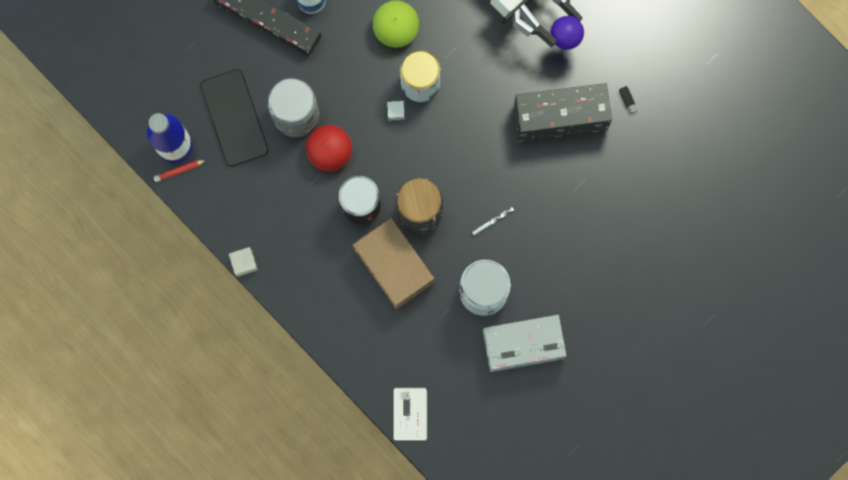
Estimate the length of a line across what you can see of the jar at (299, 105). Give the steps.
Physical size ≈ 7.7 cm
Edges: (271, 115), (315, 100)
Size in pixels = √((315 − 271)² + (115 − 100)²) = 46 px
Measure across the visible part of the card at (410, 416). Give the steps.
Physical size ≈ 8.5 cm
Edges: (410, 388), (410, 439)
Size in pixels = 439 − 388 = 51 px
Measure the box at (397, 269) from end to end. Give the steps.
Physical size ≈ 12.6 cm
Edges: (371, 232), (415, 294)
Size in pixels = √((415 − 371)² + (294 − 232)²) = 76 px
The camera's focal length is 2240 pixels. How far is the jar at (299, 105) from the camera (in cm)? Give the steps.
Depth = focal length × physical size ÷ size in pixels = 2240 × 7.7 ÷ 46 = 375.0 cm
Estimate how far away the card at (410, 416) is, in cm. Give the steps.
Depth = focal length × physical size ÷ size in pixels = 2240 × 8.5 ÷ 51 = 373.3 cm
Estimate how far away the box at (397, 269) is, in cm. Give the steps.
Depth = focal length × physical size ÷ size in pixels = 2240 × 12.6 ÷ 76 = 371.4 cm
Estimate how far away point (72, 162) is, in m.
4.446
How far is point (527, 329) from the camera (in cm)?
368.2
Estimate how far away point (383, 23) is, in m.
3.749
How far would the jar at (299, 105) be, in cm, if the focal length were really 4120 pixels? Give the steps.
Depth = focal length × physical size ÷ size in pixels = 4120 × 7.7 ÷ 46 = 689.7 cm
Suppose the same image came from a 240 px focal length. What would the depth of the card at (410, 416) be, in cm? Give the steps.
Depth = focal length × physical size ÷ size in pixels = 240 × 8.5 ÷ 51 = 40.0 cm
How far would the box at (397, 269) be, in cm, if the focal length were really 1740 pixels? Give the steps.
Depth = focal length × physical size ÷ size in pixels = 1740 × 12.6 ÷ 76 = 288.5 cm
